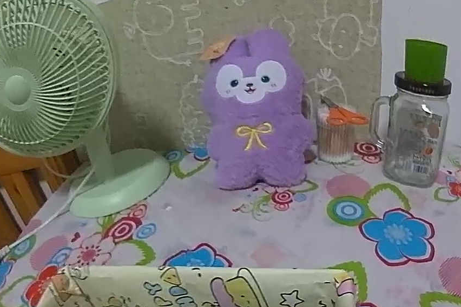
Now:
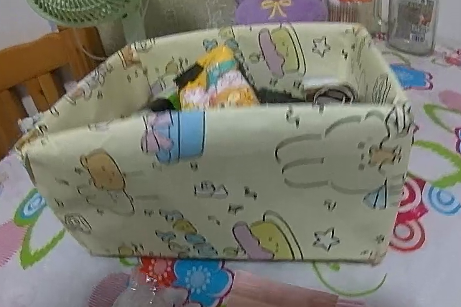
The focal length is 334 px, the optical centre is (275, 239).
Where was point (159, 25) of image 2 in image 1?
[130, 132]
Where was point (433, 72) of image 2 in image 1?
[435, 220]
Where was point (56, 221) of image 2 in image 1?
out of view
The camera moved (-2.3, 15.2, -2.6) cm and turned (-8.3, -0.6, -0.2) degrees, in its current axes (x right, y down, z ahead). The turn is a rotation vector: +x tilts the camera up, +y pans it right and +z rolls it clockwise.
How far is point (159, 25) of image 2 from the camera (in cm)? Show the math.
Same point in image 1: (130, 132)
Lens distortion: too large to triangulate
Estimated depth ≈ 52.1 cm
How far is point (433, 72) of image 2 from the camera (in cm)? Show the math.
Same point in image 1: (435, 220)
Lens distortion: too large to triangulate
Estimated depth ≈ 37.0 cm
